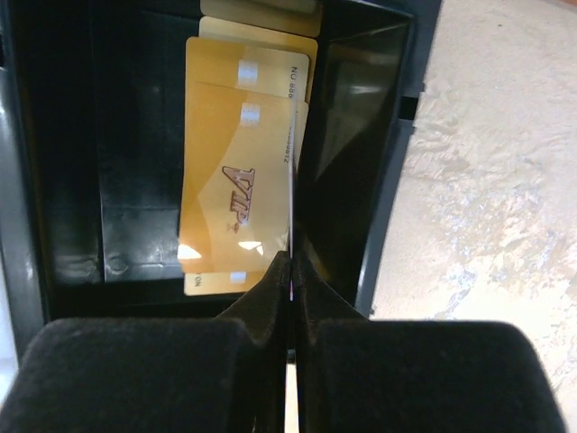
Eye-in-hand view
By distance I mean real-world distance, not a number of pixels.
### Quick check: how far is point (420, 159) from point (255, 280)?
~0.121 m

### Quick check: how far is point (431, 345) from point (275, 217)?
~0.147 m

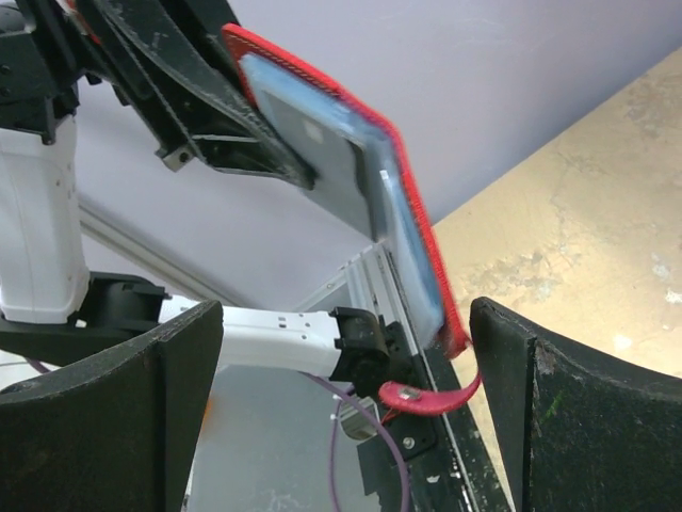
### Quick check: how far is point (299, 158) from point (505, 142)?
~0.574 m

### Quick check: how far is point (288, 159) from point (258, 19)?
~0.431 m

